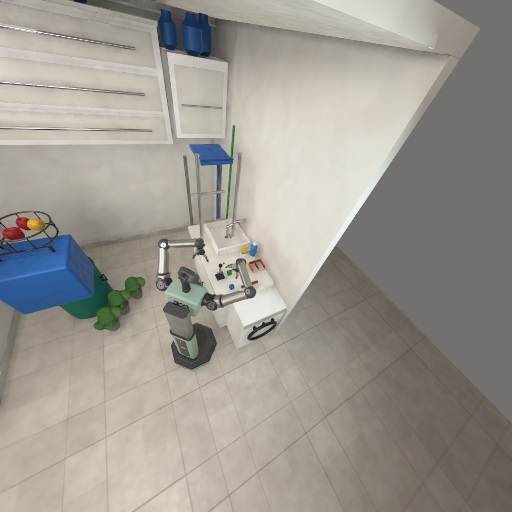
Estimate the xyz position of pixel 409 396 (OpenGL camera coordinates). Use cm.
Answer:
(214.3, -196.1, -268.8)

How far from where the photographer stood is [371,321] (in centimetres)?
338.3

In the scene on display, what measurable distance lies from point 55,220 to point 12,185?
60.3 cm

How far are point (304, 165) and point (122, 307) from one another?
2768 millimetres

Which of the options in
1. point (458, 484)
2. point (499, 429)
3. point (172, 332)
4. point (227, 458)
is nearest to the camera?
point (172, 332)

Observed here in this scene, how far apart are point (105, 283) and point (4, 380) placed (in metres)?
1.314

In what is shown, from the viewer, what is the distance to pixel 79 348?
243.0 cm

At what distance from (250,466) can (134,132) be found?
386.5 cm

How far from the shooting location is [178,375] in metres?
2.413

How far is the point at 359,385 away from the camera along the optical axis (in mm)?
2676

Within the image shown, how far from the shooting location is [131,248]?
3571 mm

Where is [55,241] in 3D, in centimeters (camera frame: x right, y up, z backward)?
(-200.2, 14.5, -192.3)

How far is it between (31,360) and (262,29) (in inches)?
163.72

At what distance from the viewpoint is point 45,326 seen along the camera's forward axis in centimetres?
252.7

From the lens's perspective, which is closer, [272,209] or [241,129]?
[272,209]

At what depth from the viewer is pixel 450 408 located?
2673 millimetres

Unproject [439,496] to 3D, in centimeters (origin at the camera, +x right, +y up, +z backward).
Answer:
(198.6, -260.3, -208.4)

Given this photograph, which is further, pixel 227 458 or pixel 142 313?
pixel 142 313

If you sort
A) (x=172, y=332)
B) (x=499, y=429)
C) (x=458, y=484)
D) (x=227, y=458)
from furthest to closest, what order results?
(x=499, y=429) > (x=458, y=484) > (x=227, y=458) > (x=172, y=332)

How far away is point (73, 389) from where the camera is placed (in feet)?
7.116

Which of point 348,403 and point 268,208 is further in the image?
point 348,403

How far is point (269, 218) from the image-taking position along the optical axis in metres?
2.197

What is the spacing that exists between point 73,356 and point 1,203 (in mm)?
2187
